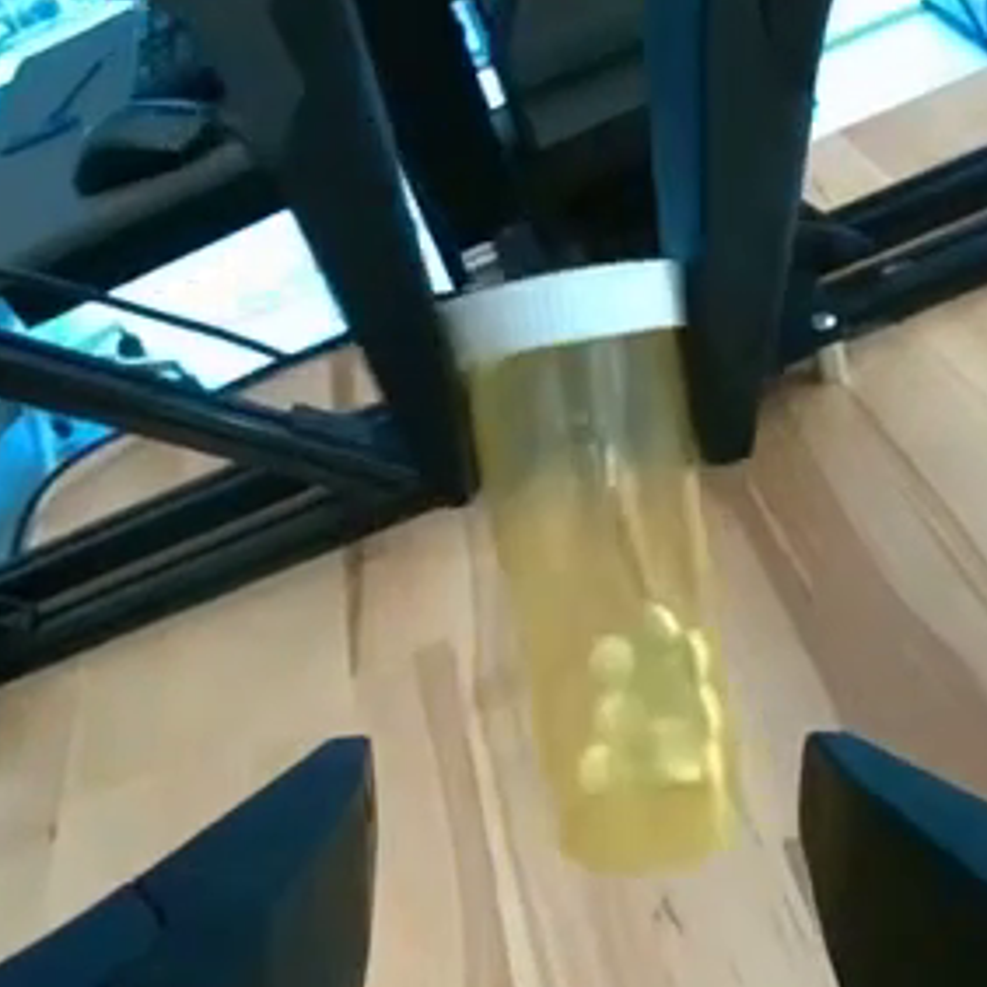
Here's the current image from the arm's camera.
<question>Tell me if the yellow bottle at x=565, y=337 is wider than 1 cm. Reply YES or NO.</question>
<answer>YES</answer>
